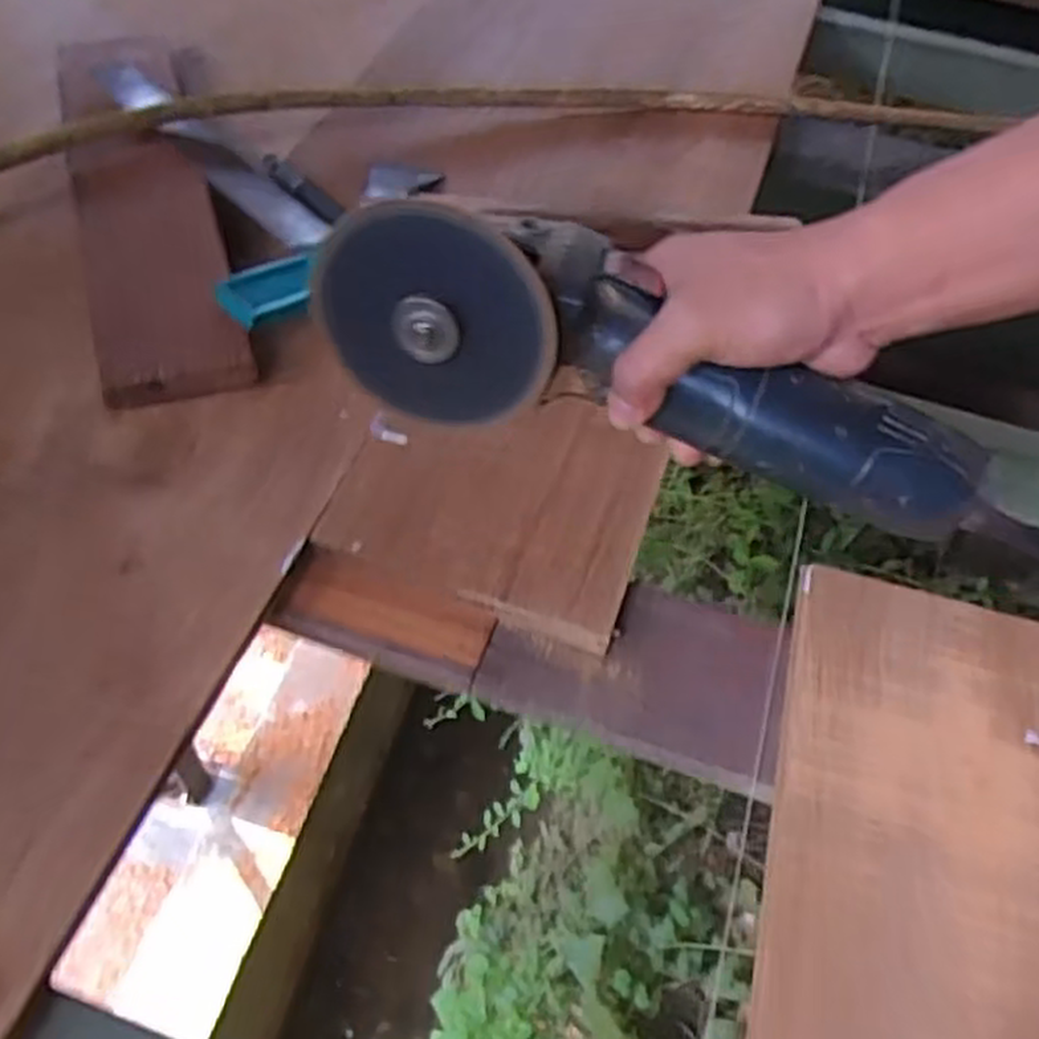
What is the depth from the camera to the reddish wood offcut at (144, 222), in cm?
63.2
